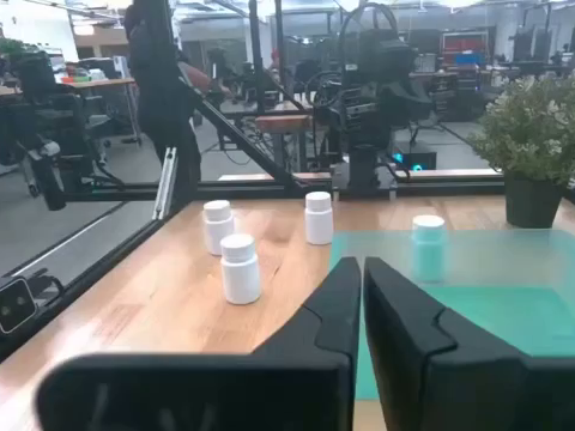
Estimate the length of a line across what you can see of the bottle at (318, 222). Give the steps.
Actual size ≈ 7.6 cm
Opposite edges: (317, 191), (320, 244)
Size in pixels = sqrt((320 - 317)^2 + (244 - 191)^2) = 53 px
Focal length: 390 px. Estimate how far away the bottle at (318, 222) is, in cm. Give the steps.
Distance from the camera = focal length * actual size / size in pixels = 390 * 7.6 / 53 = 55.9 cm
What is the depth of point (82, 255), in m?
0.62
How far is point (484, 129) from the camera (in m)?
0.56
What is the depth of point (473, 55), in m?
3.87
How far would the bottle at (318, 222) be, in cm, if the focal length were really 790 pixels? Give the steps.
Distance from the camera = focal length * actual size / size in pixels = 790 * 7.6 / 53 = 113.3 cm
